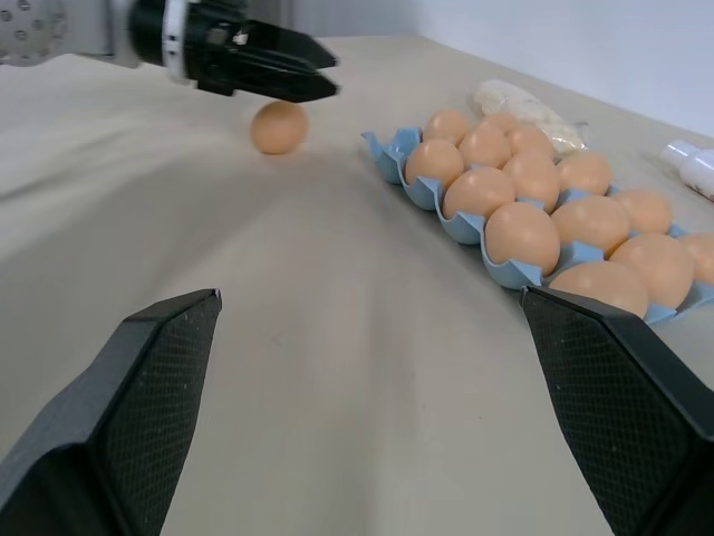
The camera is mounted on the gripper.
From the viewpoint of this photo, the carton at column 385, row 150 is 0.354m away.
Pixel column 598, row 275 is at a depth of 0.249m.
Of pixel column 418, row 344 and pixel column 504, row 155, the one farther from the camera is pixel column 504, row 155.
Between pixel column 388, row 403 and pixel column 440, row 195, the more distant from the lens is pixel column 440, row 195.
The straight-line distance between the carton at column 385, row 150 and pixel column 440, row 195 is 0.065m.
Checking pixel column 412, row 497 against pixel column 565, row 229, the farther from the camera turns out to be pixel column 565, row 229.
